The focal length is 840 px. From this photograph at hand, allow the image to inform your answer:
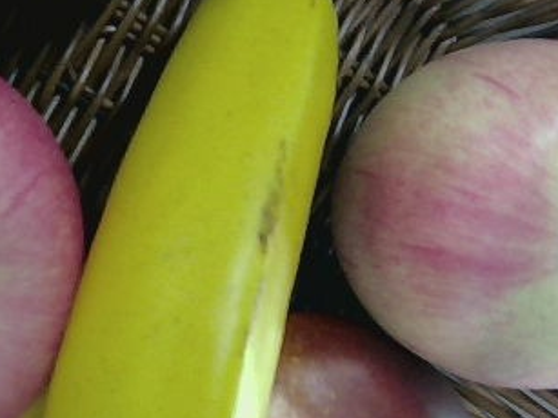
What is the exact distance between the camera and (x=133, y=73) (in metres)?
0.214

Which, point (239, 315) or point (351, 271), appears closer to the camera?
point (239, 315)

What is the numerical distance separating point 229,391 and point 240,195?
0.116 feet

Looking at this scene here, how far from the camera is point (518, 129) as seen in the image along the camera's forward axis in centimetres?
18.2

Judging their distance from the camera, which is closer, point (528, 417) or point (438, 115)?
point (438, 115)

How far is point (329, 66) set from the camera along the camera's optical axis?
0.606ft

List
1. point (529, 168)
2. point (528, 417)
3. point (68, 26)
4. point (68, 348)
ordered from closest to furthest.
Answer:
1. point (68, 348)
2. point (529, 168)
3. point (68, 26)
4. point (528, 417)

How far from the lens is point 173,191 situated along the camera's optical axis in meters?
0.153

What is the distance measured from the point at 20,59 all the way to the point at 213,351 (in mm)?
100

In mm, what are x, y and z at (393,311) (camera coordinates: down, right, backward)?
(24, 26, -197)

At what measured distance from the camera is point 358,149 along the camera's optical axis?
20.7 cm

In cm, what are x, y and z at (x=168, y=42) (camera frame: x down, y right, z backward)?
(-4.3, -2.9, -21.5)

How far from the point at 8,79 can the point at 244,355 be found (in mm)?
100

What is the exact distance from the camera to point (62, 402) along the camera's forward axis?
14.2 cm

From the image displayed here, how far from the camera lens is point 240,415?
143 mm

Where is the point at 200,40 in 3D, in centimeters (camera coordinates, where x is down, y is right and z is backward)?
(-3.6, -1.7, -17.8)

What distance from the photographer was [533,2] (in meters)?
0.238

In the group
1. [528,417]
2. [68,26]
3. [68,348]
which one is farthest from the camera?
[528,417]

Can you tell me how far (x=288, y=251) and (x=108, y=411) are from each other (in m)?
0.045

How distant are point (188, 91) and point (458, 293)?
7.2 cm

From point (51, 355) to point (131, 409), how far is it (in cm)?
2.2

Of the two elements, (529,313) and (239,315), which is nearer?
(239,315)

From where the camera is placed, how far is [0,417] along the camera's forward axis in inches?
5.73
